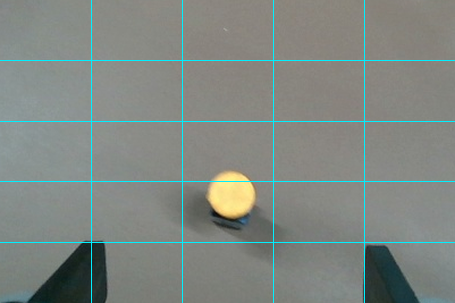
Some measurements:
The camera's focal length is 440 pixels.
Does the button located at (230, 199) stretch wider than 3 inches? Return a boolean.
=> False
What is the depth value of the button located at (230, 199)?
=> The button located at (230, 199) sits about 14 inches away.
